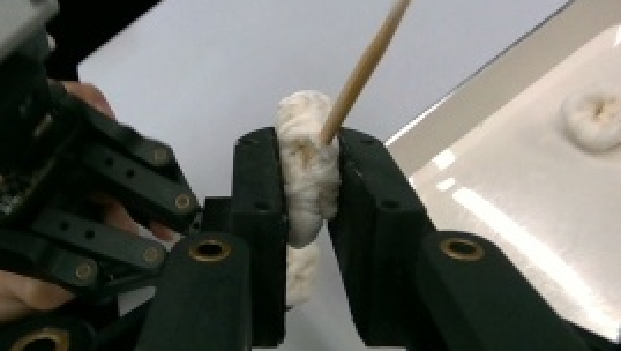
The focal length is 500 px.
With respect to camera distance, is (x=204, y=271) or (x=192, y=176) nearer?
(x=204, y=271)

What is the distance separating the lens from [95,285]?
0.158 m

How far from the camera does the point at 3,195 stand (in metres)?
0.159

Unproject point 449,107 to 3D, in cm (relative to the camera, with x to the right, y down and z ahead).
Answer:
(5.4, -2.7, 20.2)

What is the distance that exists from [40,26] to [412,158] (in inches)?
5.67

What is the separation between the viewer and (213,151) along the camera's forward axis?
28.2 centimetres

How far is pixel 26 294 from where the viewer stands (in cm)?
18.5

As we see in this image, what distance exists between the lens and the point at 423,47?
25.3cm

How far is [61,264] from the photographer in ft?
0.514

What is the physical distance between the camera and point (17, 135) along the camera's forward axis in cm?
15.6

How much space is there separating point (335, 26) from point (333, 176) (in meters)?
0.220

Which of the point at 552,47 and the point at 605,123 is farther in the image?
the point at 552,47

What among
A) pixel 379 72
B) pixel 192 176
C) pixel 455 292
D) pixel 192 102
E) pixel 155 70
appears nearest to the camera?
pixel 455 292

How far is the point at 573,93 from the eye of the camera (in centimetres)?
19.6

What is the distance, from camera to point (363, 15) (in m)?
0.292

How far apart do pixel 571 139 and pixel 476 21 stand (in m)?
0.087

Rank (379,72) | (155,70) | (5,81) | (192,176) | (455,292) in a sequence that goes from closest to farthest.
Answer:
(455,292) < (5,81) < (379,72) < (192,176) < (155,70)

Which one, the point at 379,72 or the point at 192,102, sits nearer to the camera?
the point at 379,72

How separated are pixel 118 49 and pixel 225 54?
15.1 centimetres

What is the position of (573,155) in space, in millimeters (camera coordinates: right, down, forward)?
(90, -7, 182)

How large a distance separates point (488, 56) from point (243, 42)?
0.170 meters

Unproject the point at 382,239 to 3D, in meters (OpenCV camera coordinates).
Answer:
(0.011, 0.009, 0.078)

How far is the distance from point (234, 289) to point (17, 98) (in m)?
0.123
